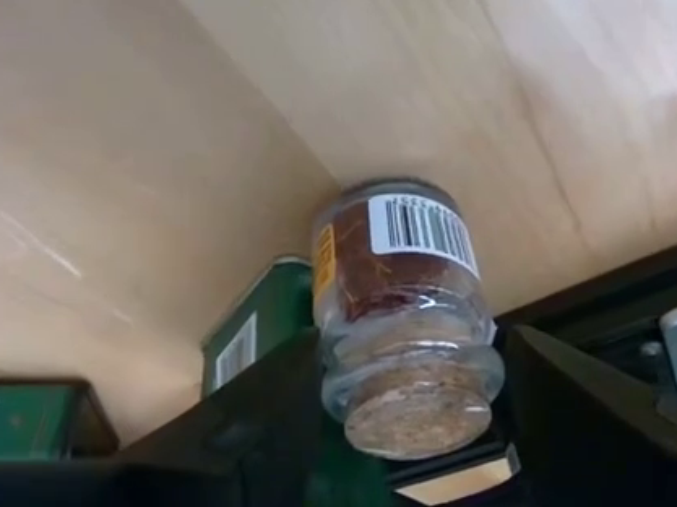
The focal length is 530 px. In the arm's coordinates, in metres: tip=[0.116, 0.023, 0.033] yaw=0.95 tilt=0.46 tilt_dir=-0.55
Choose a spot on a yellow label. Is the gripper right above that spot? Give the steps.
Yellow label: pixel (325, 242)
Spot straight below the gripper: (415, 350)
Offset right in the image ≈ -0.018 m
Offset up in the image ≈ 0.005 m
Image right, in the arm's axes = (cos(yaw), sin(yaw)) = (cos(0.95), sin(0.95)) = (0.582, 0.813)
Image up, in the arm's axes = (-sin(yaw), cos(yaw)) = (-0.813, 0.582)
Move = offset right · image right + offset up · image up = -0.018 · (0.582, 0.813) + 0.005 · (-0.813, 0.582) = (-0.015, -0.012) m
Target = tip + move = (0.116, 0.023) + (-0.015, -0.012) = (0.101, 0.011) m
Length of the move = √((-0.015)² + (-0.012)²) = 0.019 m
Lined up (within 0.02 m)? 0.019 < 0.02, so yes
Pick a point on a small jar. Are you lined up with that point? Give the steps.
Small jar: pixel (405, 319)
Spot straight below the gripper: (415, 350)
Offset right in the image ≈ -0.003 m
Offset up in the image ≈ 0.010 m
Image right, in the arm's axes = (cos(yaw), sin(yaw)) = (cos(0.95), sin(0.95)) = (0.582, 0.813)
Image up, in the arm's axes = (-sin(yaw), cos(yaw)) = (-0.813, 0.582)
Move = offset right · image right + offset up · image up = -0.003 · (0.582, 0.813) + 0.010 · (-0.813, 0.582) = (-0.010, 0.003) m
Target = tip + move = (0.116, 0.023) + (-0.010, 0.003) = (0.106, 0.026) m
Length of the move = √((-0.010)² + 0.003²) = 0.010 m
Lined up (within 0.02 m)? 0.010 < 0.02, so yes
